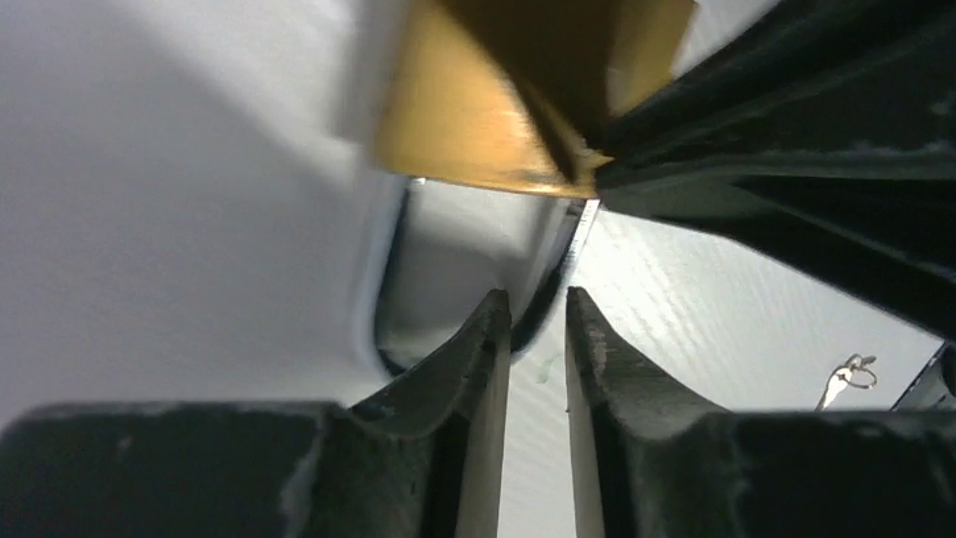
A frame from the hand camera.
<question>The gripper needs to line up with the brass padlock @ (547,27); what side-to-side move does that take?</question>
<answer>Measured sideways from the fingers, the position of the brass padlock @ (547,27) is 0.003 metres right.</answer>
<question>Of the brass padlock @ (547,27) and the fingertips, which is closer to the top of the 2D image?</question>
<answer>The brass padlock @ (547,27) is nearer the top of the 2D image than the fingertips.</answer>
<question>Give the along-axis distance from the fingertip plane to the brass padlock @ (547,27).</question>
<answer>To be level with the brass padlock @ (547,27), the gripper must still advance 0.017 metres.</answer>
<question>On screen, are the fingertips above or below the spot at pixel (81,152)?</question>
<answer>In the image, the fingertips are below the spot at pixel (81,152).</answer>
